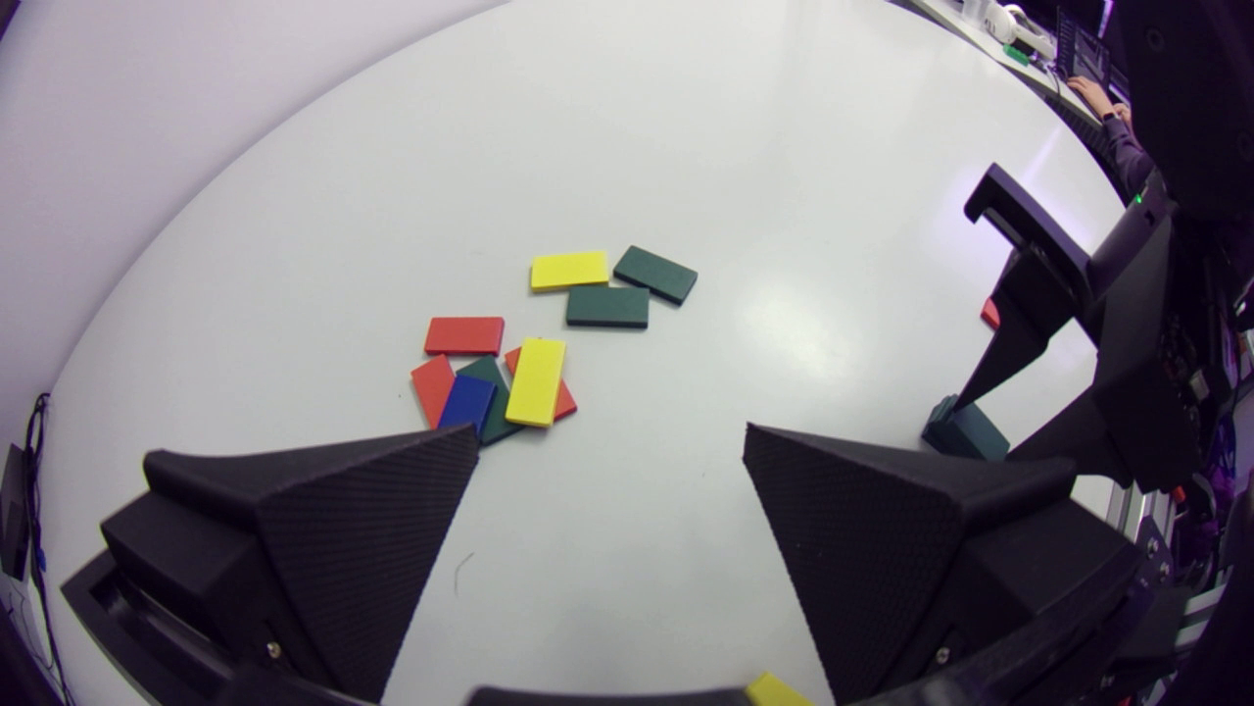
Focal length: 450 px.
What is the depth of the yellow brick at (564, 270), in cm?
24.5
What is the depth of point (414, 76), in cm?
41.1
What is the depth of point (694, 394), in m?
0.207
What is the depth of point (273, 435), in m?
0.203
